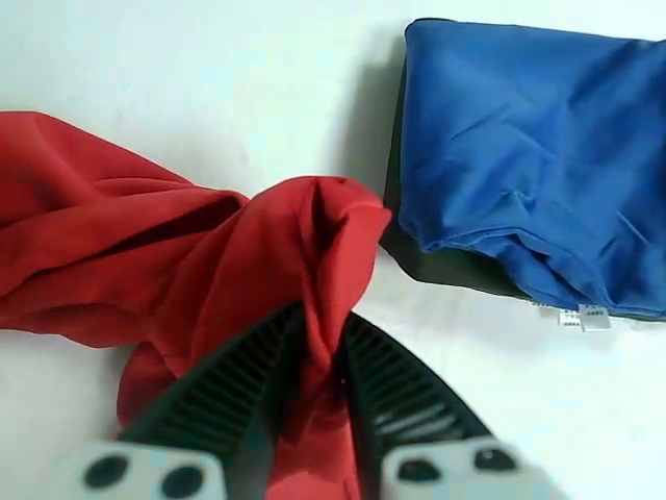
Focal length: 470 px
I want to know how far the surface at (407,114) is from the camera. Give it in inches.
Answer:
9 in
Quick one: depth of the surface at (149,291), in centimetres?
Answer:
18 cm
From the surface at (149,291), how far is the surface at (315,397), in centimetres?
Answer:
9 cm
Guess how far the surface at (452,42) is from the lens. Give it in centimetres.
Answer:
22 cm
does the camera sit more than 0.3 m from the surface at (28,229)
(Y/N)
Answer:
N
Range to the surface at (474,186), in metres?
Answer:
0.19 m
